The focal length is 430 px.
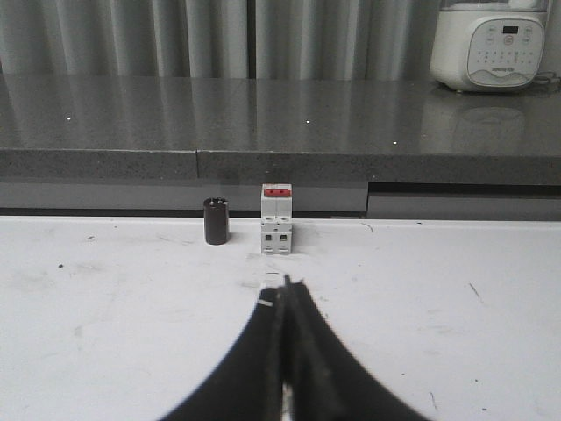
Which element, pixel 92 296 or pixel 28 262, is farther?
pixel 28 262

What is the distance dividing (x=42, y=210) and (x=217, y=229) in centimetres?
26.9

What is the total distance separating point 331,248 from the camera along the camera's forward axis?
520mm

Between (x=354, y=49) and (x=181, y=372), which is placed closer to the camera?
(x=181, y=372)

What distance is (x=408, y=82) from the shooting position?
110.4 cm

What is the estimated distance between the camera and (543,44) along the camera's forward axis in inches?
34.58

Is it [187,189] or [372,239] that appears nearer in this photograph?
[372,239]

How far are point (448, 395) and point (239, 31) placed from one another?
3.244ft

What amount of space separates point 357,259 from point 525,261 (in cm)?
19.2

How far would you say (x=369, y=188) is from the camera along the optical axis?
587 millimetres

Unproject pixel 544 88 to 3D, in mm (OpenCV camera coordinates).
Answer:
(627, -263, 1023)

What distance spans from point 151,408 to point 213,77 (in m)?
0.984

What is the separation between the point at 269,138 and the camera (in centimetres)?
61.6

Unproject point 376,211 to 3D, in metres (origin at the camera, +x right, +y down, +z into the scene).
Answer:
(0.137, 0.016, 0.600)

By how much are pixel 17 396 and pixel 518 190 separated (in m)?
0.602

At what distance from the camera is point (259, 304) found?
101mm

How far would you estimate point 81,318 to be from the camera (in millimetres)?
400

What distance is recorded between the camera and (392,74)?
1.154m

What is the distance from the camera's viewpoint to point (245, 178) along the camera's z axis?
0.568m

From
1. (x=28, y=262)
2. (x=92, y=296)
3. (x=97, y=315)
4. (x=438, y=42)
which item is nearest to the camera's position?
(x=97, y=315)

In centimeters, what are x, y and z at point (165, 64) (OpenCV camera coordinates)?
(-29.5, -35.5, 113.5)

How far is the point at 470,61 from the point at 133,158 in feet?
2.318

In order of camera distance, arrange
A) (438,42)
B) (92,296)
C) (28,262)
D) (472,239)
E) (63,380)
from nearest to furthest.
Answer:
(63,380), (92,296), (28,262), (472,239), (438,42)
